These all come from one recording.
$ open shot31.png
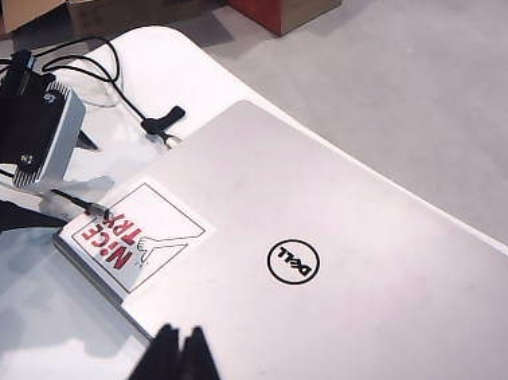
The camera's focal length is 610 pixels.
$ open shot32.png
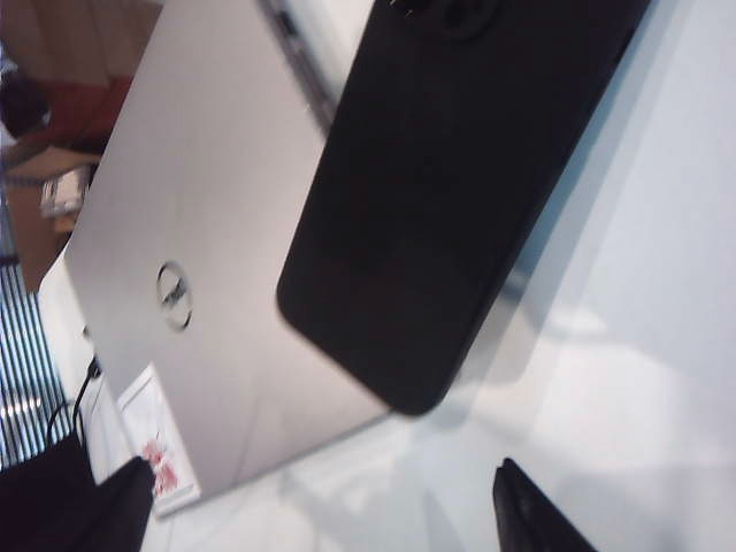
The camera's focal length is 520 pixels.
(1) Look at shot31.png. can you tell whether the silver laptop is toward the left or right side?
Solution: Right.
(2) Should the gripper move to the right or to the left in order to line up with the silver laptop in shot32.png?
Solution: Left.
